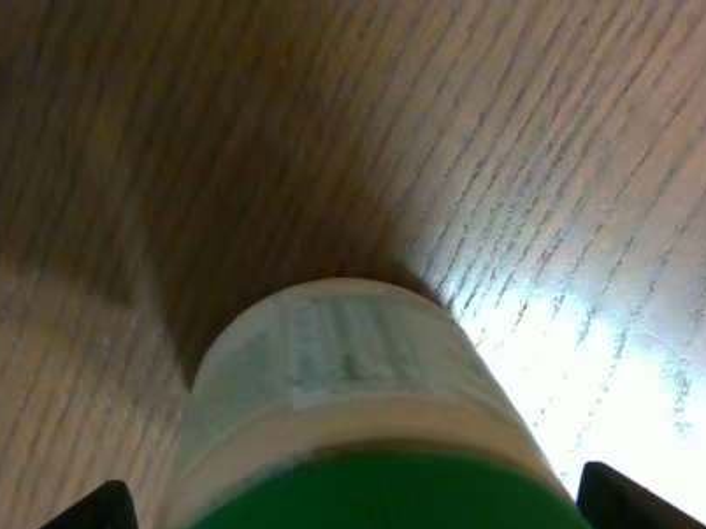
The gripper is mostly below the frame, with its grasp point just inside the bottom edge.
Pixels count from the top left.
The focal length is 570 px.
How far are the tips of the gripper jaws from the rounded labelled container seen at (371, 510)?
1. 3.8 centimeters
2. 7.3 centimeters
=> 1
